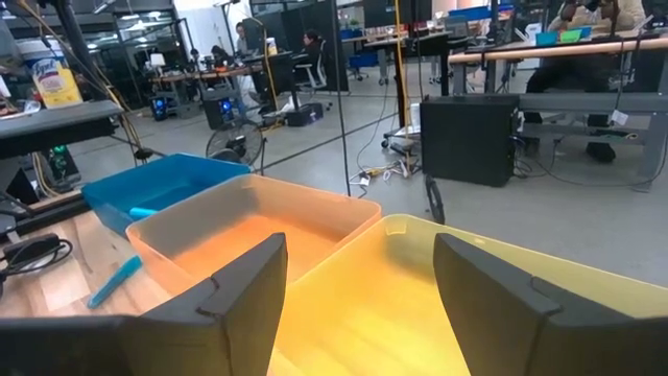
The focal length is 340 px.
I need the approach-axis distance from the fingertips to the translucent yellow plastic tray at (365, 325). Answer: 142 mm
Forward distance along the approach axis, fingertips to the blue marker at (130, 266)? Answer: 276 mm
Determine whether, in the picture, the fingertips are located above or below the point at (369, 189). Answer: Below
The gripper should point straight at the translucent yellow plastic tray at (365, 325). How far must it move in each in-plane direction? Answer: Right: 21 mm, down: 161 mm
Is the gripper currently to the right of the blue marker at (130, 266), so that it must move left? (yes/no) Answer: Yes
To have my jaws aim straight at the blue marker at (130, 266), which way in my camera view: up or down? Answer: Down
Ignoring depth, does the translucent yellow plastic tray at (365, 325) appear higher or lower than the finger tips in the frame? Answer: Lower
